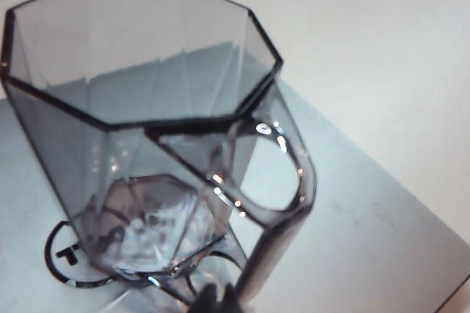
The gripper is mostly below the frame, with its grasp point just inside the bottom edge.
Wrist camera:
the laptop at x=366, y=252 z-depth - 20.4 cm
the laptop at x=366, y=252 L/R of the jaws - right
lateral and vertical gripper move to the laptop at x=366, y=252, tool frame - right 6.3 cm, down 7.0 cm
